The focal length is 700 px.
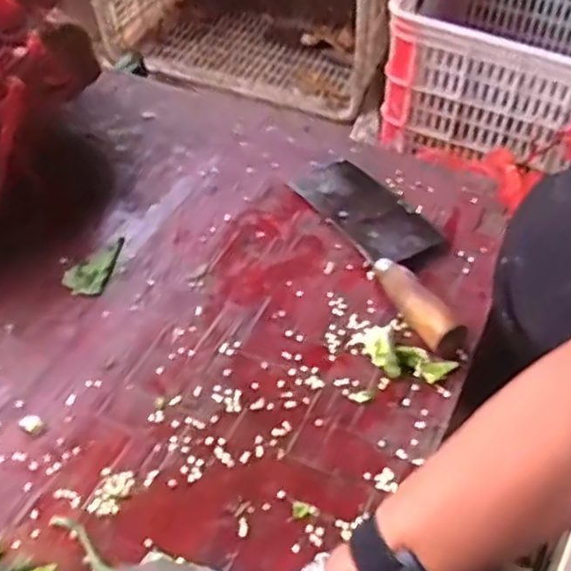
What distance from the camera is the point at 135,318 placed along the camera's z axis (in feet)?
1.856

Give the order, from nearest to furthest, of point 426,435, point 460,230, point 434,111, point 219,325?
point 426,435 → point 219,325 → point 460,230 → point 434,111

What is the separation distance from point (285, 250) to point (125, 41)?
0.985 m

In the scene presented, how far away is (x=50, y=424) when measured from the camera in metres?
0.504

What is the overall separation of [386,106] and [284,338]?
726 mm

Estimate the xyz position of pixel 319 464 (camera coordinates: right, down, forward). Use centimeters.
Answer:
(2.5, 12.4, 48.2)

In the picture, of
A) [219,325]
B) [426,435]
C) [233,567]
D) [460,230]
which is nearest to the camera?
[233,567]

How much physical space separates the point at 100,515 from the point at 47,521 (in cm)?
3.2

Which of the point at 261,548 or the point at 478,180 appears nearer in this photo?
the point at 261,548

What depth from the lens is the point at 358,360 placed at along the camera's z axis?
1.751 feet

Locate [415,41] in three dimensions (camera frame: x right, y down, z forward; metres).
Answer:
(0.197, -0.363, 1.051)

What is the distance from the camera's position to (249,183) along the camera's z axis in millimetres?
674

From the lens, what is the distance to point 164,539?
0.449m

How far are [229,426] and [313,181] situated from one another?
271 mm

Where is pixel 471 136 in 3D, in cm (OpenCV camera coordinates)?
(30.4, -24.0, 112.7)

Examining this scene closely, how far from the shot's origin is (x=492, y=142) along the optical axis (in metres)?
1.120

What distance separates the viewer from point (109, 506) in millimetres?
464

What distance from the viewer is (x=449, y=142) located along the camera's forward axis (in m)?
1.151

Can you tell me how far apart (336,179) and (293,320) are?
0.172 meters

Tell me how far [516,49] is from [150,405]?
2.487ft

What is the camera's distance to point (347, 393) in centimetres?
51.7

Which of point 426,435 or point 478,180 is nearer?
point 426,435
